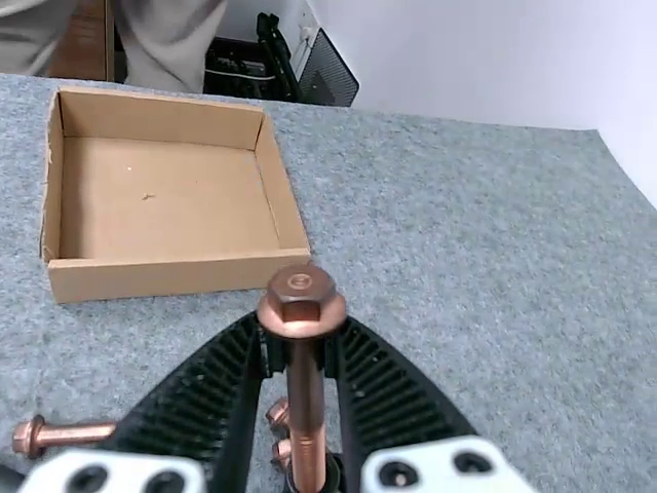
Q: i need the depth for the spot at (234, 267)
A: 30.0 cm.
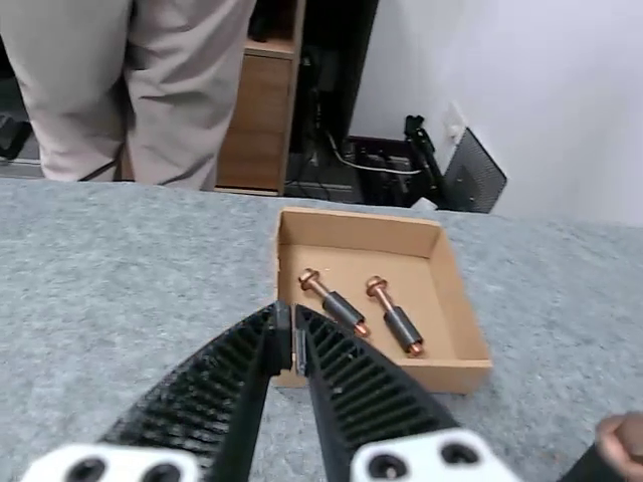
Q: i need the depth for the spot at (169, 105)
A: 63.0 cm.
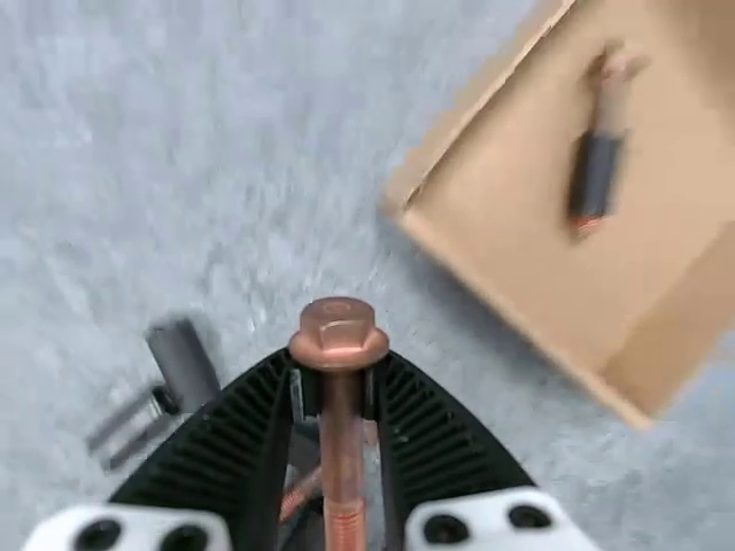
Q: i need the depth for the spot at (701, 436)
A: 29.2 cm.
